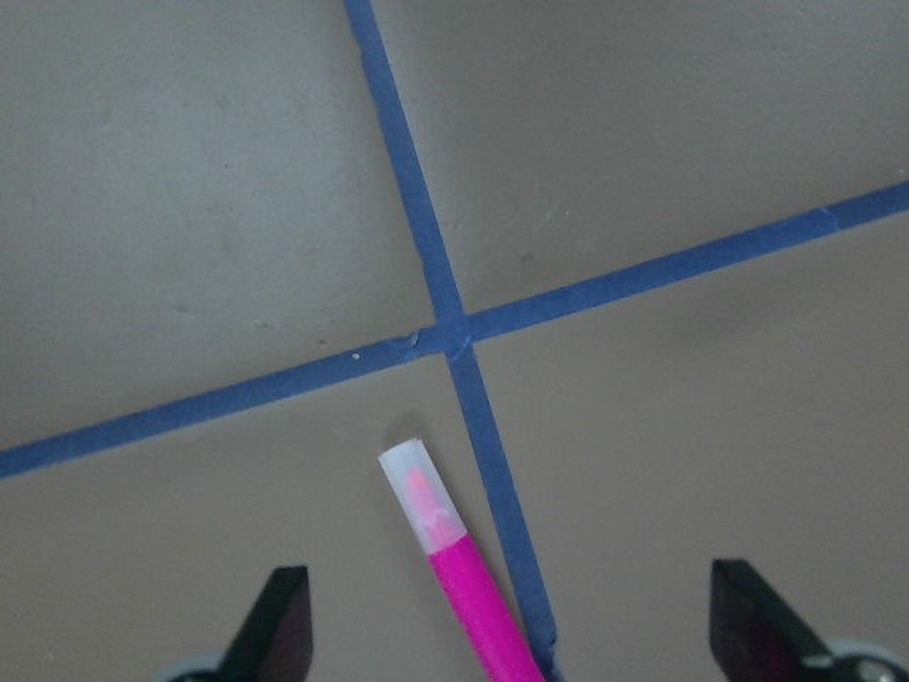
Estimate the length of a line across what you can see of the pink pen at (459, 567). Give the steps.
Real span ≈ 1.5 cm
Endpoints: (439, 579), (480, 557)
Span in pixels = √((480 - 439)² + (579 - 557)²) = 47 px
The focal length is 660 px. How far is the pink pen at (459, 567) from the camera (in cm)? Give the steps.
Depth = focal length × real span / span in pixels = 660 × 1.5 / 47 = 21.1 cm
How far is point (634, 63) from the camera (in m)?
0.244
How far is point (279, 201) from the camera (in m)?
0.245
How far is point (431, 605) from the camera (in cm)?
22.0
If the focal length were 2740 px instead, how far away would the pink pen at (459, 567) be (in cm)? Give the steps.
Depth = focal length × real span / span in pixels = 2740 × 1.5 / 47 = 87.4 cm
